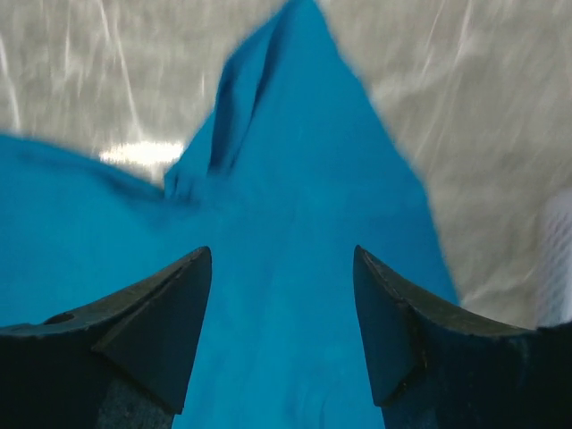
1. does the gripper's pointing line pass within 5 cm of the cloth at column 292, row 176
no
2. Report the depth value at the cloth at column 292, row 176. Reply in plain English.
29.0 cm, roughly.
